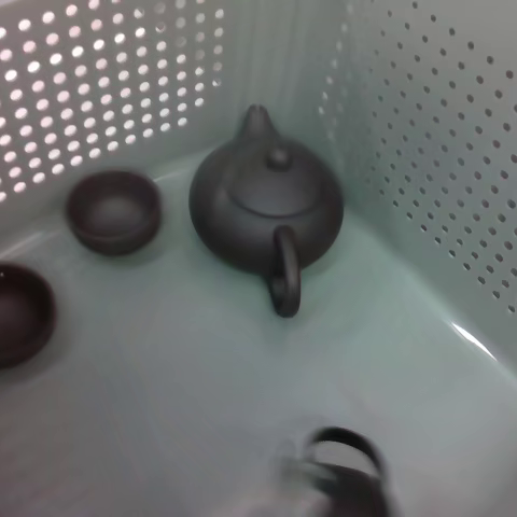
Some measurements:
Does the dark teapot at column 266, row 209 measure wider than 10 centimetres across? no
